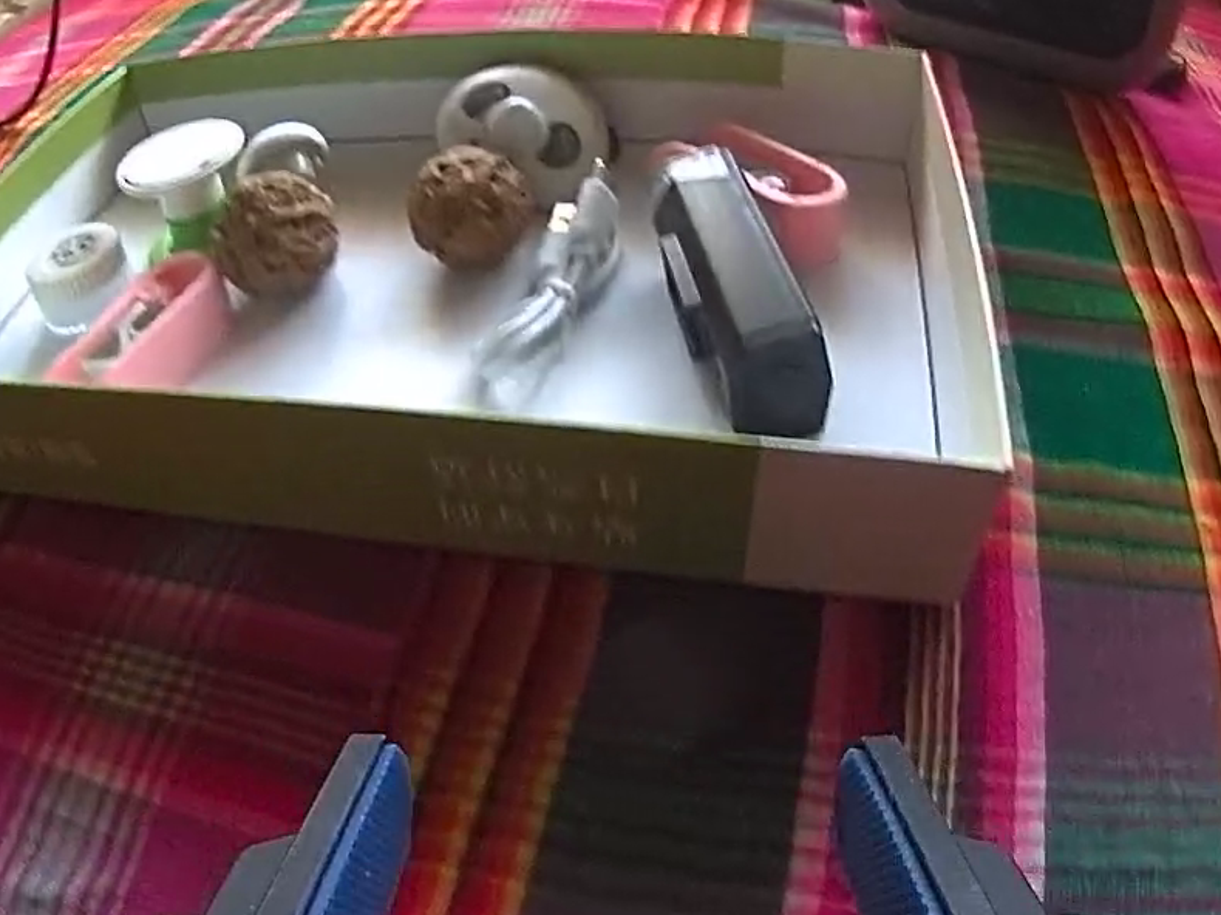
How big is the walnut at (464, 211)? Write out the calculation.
Actual size ≈ 2.8 cm
Opposite edges: (426, 250), (512, 164)
Size in pixels = √((512 - 426)² + (250 - 164)²) = 122 px
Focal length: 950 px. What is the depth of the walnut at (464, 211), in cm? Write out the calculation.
Distance from the camera = focal length · actual size / size in pixels = 950 · 2.8 / 122 = 21.8 cm
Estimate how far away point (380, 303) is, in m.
0.211
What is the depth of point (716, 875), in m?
0.130
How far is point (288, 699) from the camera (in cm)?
15.0
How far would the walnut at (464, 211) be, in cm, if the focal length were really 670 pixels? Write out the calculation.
Distance from the camera = focal length · actual size / size in pixels = 670 · 2.8 / 122 = 15.4 cm
